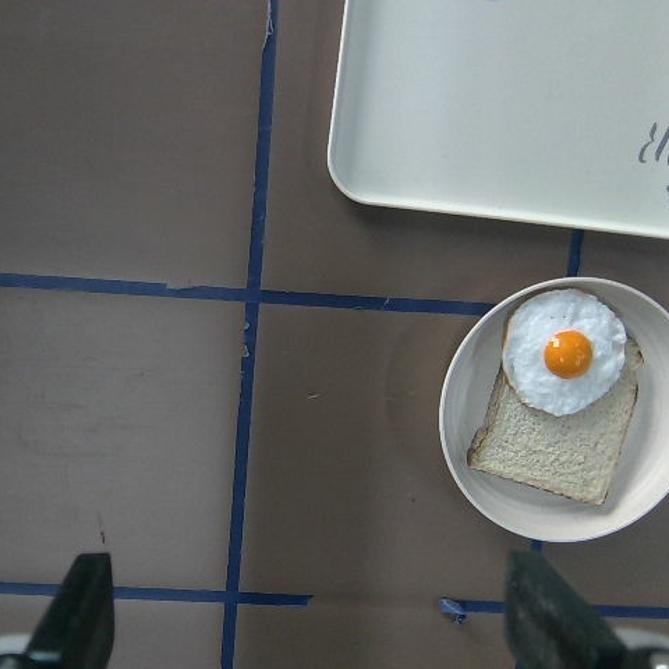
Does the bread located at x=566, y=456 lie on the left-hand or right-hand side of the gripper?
right

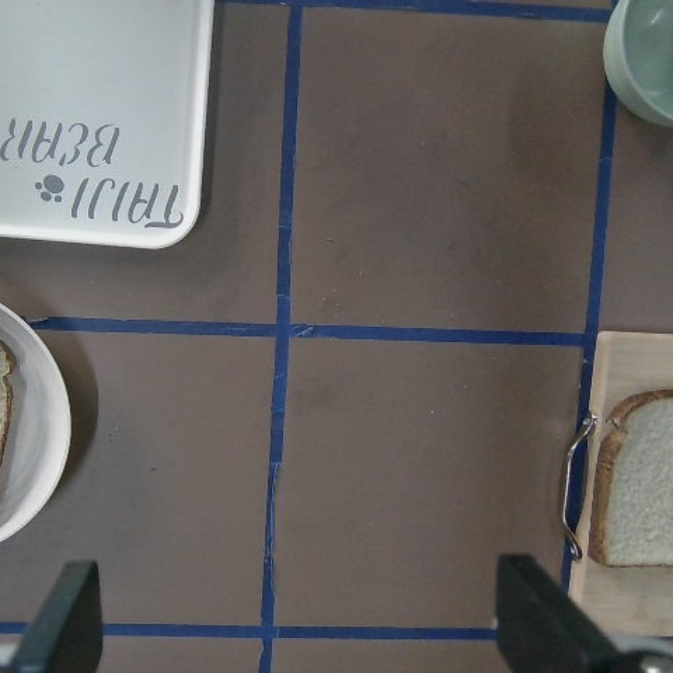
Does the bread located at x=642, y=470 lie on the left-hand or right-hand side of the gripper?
right

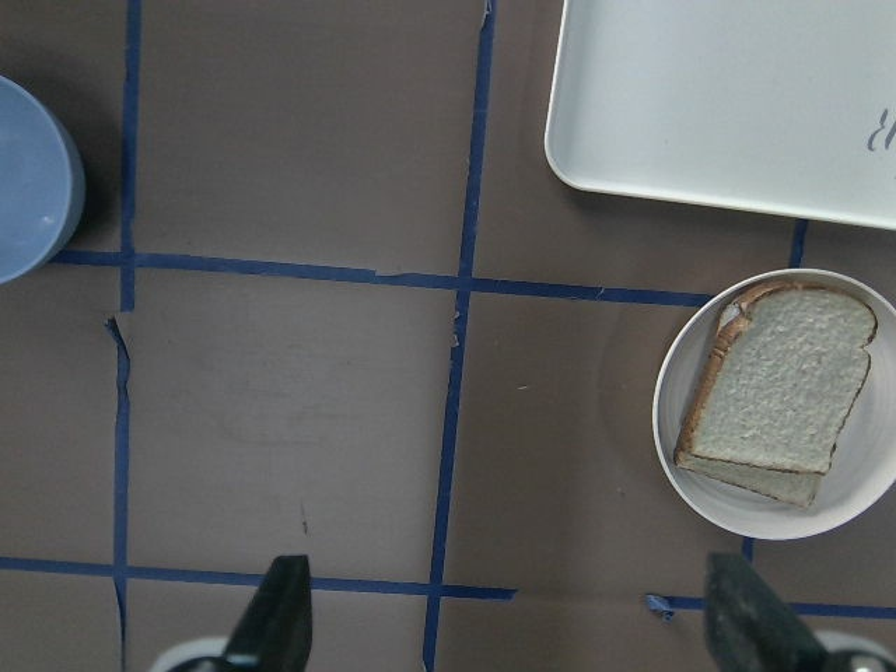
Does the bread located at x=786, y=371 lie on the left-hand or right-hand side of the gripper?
right

